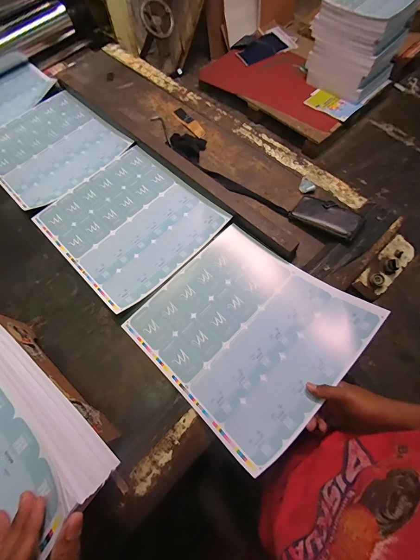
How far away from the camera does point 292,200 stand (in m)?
0.72

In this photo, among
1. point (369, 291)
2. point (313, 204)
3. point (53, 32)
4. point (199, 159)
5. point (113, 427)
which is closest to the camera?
point (113, 427)

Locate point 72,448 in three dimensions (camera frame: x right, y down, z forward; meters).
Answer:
(-0.168, 0.206, 0.343)

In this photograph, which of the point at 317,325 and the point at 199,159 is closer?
the point at 317,325

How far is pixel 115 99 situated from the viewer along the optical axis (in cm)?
92.1

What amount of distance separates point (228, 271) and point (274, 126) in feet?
5.59

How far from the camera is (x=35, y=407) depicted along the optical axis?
35.8 cm

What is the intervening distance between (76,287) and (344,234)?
631 millimetres

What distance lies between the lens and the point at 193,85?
2.24 meters

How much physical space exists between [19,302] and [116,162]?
0.45 m

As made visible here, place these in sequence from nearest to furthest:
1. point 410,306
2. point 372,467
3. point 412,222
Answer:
point 372,467, point 410,306, point 412,222

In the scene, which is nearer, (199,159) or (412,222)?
(199,159)

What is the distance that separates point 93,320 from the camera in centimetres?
62.1

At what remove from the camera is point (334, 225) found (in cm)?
64.5

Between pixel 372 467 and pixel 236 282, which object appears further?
pixel 236 282

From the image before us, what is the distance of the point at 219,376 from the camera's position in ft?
1.76

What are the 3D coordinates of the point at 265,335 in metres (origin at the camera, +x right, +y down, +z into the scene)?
(0.111, 0.111, 0.557)

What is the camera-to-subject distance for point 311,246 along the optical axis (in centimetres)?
66.2

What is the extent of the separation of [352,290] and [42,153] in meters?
0.94

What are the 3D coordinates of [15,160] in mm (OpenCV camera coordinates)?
(-583, -360, 840)

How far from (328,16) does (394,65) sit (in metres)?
0.84

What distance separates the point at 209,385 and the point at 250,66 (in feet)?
7.61

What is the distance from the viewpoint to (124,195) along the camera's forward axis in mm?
757
